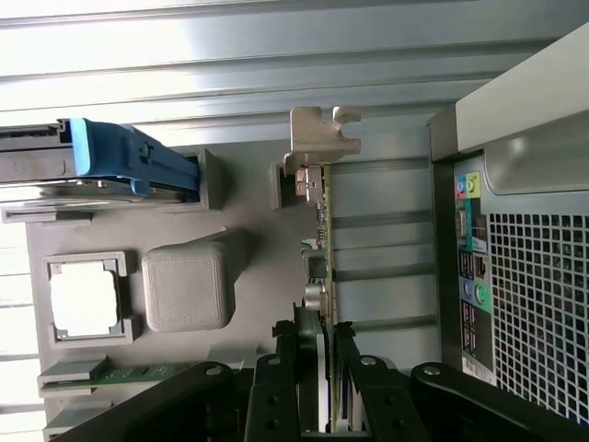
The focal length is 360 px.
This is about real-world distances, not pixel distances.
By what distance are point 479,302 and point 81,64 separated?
31.8 cm

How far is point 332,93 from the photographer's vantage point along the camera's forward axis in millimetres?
261

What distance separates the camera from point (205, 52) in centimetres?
25.8

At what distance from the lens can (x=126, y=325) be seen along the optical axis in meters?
0.25

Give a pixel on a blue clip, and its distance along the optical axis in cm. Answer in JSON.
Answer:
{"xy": [139, 161], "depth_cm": 12.9}

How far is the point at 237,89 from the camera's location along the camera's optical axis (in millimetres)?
260

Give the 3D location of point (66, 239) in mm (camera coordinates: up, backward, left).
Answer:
(-10, -260, 164)

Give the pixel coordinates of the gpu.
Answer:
(321,239)

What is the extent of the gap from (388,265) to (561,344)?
120mm

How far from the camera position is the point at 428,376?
0.10 m

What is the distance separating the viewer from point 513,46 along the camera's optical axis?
26.1cm

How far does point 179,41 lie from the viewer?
0.844 ft

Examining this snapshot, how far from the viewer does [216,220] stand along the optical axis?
26.1cm

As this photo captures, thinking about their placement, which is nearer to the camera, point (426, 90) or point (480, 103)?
point (480, 103)

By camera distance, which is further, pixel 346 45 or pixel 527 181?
pixel 346 45

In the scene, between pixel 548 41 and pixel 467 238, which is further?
pixel 548 41

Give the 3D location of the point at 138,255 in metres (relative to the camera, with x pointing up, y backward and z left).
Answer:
(-0.022, -0.261, 0.112)

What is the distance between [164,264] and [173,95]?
7.11 inches

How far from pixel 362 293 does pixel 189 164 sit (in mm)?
153
